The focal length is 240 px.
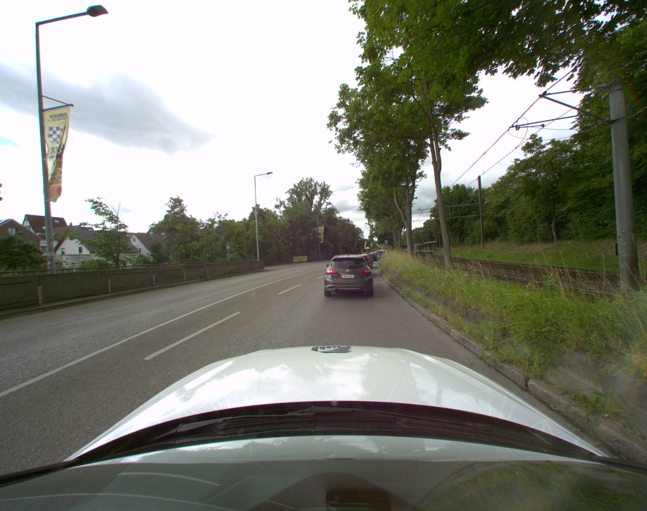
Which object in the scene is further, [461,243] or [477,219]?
[461,243]

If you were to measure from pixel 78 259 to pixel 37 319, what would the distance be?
54369 millimetres

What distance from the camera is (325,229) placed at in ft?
204

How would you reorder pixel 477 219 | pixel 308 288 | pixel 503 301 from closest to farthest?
pixel 503 301 → pixel 308 288 → pixel 477 219

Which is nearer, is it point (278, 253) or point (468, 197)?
point (278, 253)

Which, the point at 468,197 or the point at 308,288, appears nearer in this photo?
the point at 308,288

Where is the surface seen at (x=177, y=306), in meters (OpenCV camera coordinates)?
(-4.68, 1.61, 7.49)

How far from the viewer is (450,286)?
613 centimetres

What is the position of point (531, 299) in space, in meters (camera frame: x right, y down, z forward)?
(2.82, 0.62, 3.36)

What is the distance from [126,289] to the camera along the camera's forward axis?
10159 mm

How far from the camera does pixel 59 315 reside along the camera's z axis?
21.2ft

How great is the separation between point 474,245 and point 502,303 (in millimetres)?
44494

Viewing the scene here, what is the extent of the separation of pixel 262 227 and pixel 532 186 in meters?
32.9

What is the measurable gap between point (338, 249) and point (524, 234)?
50136mm

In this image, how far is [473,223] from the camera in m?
42.8

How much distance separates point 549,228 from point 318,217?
42324mm

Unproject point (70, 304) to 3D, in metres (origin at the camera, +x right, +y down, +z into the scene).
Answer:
(-8.18, 1.58, 7.67)

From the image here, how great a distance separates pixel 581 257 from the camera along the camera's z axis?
15.7 meters

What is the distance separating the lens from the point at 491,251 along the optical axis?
2848 cm

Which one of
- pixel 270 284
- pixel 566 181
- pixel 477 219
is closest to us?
pixel 270 284

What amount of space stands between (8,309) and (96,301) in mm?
1966

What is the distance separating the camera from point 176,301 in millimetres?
8360

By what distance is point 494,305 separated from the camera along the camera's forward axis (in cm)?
389
